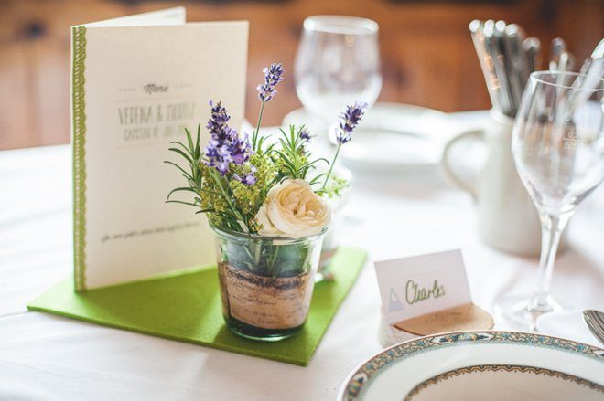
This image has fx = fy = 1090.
Prompt: what length is the drinking glass at 555,170
Give it in cm. Answer in a sentence.
Response: It's 20.0 cm long.

Prompt: Judging by the image, how wide do you think the drinking glass at 555,170 is? Give it in cm. Tell me briefly.
Response: Probably around 6.9 cm.

Prompt: i wonder if the floral arrangement at 261,172 is wider than 20 cm
Response: no

Prompt: Which is the closer of the two, the drinking glass at 555,170 or the white ceramic pitcher at 499,192? Tell me briefly.
Response: The drinking glass.

Prompt: Work out how far the floral arrangement at 261,172 is from the camera's viewpoint. Give it in cm. Tell me briefly.
Response: Around 77.2 cm.

